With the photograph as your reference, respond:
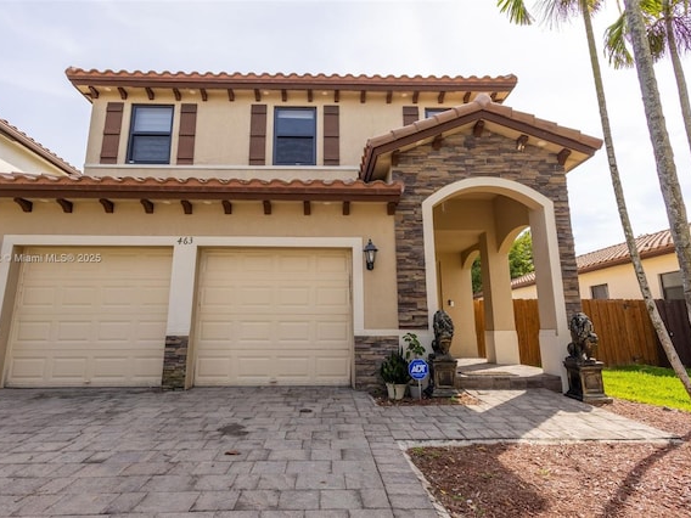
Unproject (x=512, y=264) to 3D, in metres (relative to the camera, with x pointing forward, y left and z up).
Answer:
(25.09, -12.08, -0.40)

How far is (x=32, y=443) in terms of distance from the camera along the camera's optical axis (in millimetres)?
3674

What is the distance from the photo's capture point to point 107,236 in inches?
258

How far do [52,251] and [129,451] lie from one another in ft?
17.2

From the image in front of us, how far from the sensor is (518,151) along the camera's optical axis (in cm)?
708

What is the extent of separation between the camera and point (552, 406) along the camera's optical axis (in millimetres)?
5340

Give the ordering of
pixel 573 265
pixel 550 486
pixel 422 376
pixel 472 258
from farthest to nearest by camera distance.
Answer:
pixel 472 258 → pixel 573 265 → pixel 422 376 → pixel 550 486

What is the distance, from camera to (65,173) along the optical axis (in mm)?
13005

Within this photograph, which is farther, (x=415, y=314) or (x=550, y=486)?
(x=415, y=314)

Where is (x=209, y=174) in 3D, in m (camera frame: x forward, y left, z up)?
(8.94, 3.62, 2.25)

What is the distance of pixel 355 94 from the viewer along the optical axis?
9569mm

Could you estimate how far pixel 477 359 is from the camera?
381 inches

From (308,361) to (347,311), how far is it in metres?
1.23

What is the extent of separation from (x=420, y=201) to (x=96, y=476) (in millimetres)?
6201

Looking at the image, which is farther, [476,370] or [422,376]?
[476,370]

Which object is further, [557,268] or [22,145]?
[22,145]

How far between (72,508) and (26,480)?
849mm

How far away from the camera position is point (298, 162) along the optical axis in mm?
9181

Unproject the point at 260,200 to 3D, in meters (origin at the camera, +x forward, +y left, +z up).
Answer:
(6.53, 1.64, 1.14)

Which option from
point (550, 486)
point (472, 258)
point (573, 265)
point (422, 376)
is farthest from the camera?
point (472, 258)

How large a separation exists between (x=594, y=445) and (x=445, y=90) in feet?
28.7

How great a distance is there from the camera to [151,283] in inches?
262

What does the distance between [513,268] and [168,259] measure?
24.2 m
